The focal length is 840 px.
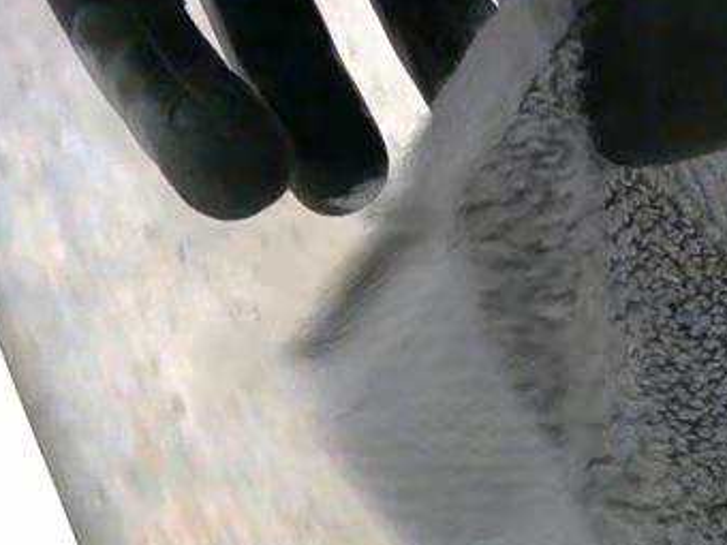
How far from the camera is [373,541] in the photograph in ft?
1.84

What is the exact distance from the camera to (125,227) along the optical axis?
27.93 inches

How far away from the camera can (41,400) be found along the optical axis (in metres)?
0.68

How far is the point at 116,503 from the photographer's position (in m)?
0.63

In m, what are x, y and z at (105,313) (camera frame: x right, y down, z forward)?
(-0.199, 0.031, 0.690)

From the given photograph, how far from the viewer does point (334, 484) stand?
1.912 feet

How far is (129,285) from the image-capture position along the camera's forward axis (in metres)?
0.69

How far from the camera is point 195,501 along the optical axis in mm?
614

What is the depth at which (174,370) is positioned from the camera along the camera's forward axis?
654 millimetres

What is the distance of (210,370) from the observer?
0.64m
